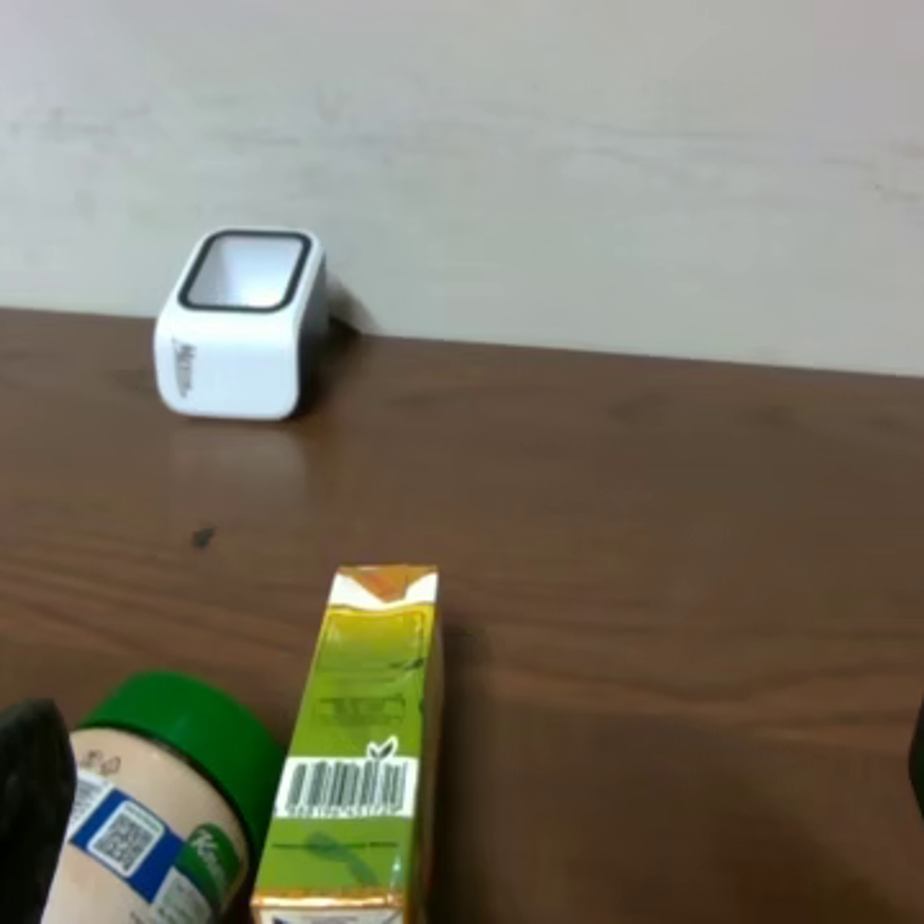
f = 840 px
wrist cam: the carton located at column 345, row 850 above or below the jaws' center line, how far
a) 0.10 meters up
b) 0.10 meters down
b
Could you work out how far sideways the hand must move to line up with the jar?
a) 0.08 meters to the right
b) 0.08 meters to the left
b
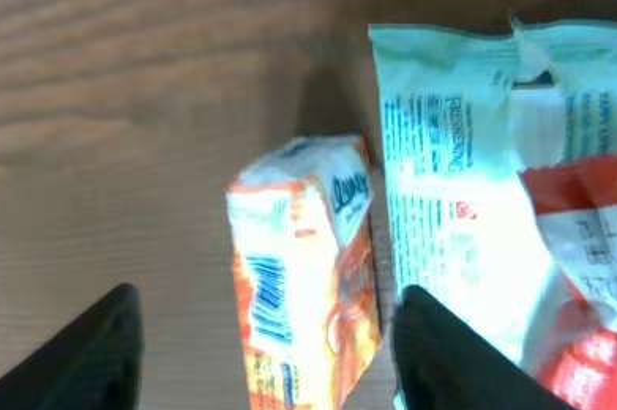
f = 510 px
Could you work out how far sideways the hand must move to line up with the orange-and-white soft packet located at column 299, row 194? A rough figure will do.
0.01 meters to the right
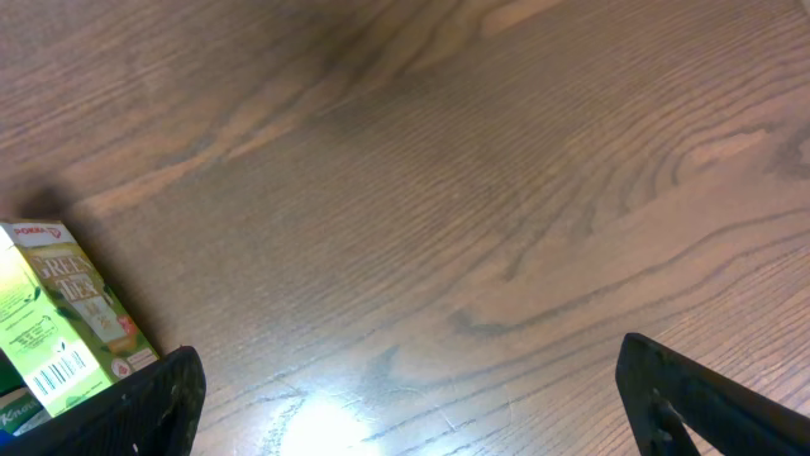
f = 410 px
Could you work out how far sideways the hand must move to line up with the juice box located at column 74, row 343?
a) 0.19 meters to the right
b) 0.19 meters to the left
b
